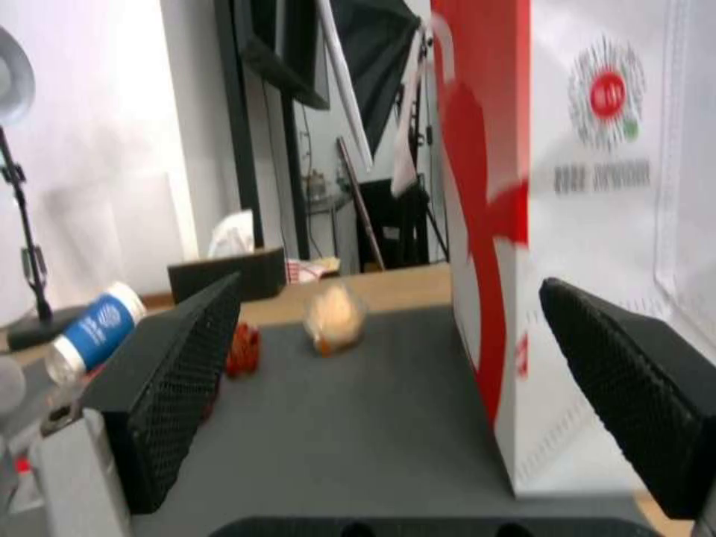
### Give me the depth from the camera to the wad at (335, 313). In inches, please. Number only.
19.7

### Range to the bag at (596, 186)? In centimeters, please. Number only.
21.4

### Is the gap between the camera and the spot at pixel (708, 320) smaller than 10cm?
no

